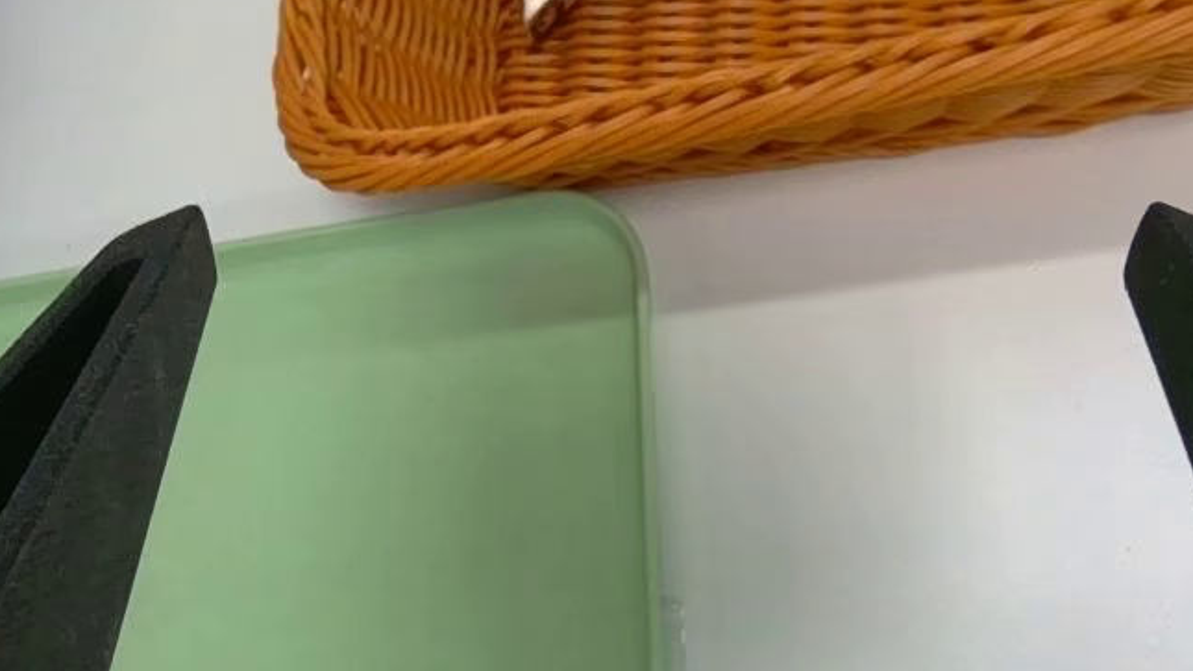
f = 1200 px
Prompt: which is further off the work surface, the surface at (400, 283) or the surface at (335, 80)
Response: the surface at (335, 80)

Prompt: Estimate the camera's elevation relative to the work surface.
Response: 32.6 centimetres

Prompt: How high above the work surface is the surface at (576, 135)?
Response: 8.9 centimetres

